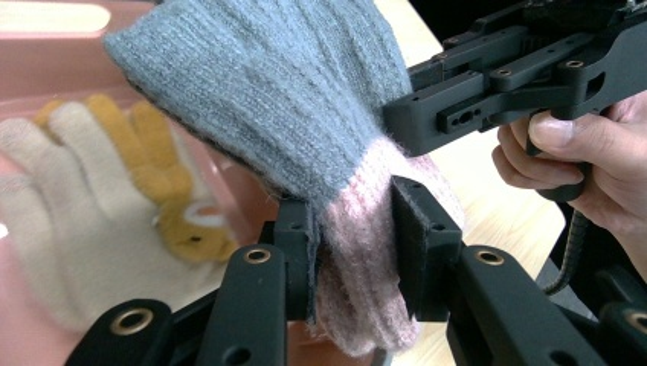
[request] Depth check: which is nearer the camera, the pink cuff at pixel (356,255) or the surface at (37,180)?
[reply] The pink cuff at pixel (356,255)
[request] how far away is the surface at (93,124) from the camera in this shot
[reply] 21.0 centimetres
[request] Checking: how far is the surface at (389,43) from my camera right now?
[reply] 11.9 centimetres
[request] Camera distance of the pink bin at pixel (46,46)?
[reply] 20.1 centimetres
